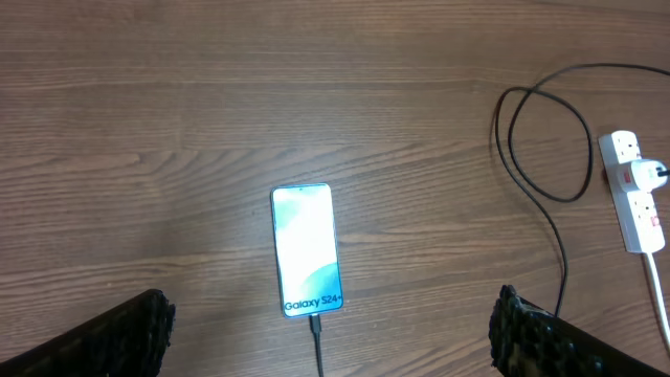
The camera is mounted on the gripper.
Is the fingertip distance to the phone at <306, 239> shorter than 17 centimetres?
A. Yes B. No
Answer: B. No
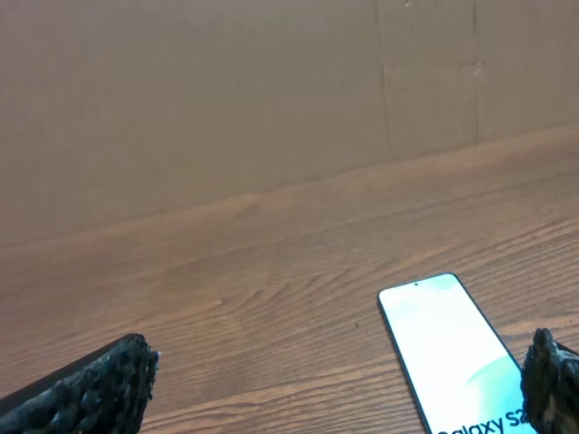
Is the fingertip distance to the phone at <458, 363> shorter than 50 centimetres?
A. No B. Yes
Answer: B. Yes
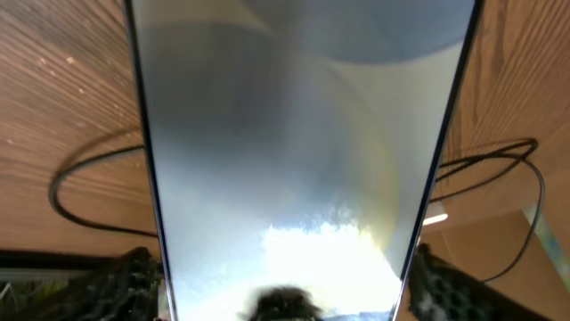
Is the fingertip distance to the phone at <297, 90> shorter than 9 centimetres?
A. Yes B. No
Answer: A. Yes
